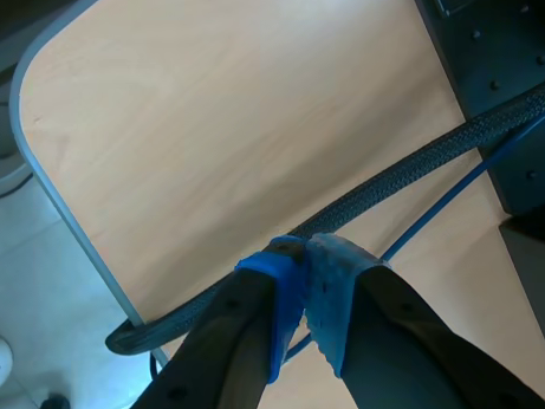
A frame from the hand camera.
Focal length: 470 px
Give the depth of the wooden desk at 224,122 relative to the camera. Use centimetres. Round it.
about 28cm

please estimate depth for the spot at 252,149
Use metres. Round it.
about 0.28m

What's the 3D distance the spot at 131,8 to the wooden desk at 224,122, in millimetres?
about 79mm

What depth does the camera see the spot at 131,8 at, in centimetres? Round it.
about 26cm

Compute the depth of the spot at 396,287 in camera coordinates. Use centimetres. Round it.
about 10cm

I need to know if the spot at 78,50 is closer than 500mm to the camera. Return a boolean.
true

